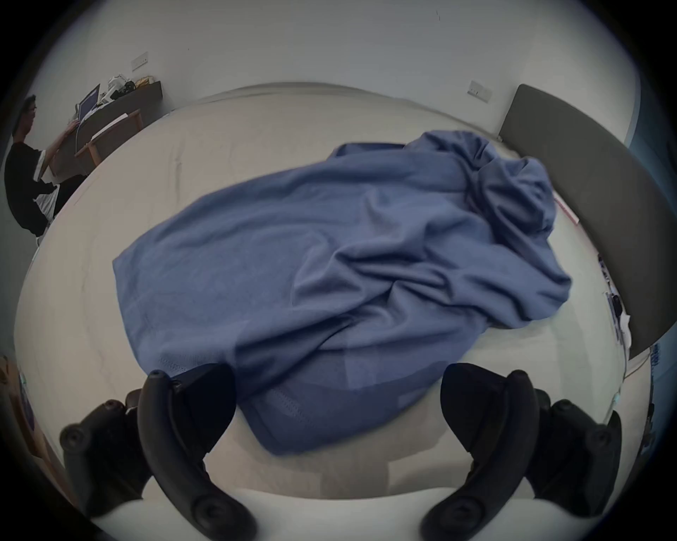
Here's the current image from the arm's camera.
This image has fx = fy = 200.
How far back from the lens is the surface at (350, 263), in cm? Maybe 15cm.
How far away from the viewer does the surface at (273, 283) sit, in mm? The surface at (273, 283) sits about 152mm away.
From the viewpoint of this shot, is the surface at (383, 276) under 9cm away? no
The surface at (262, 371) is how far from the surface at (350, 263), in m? Straight line: 0.10m.
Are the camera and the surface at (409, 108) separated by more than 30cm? yes
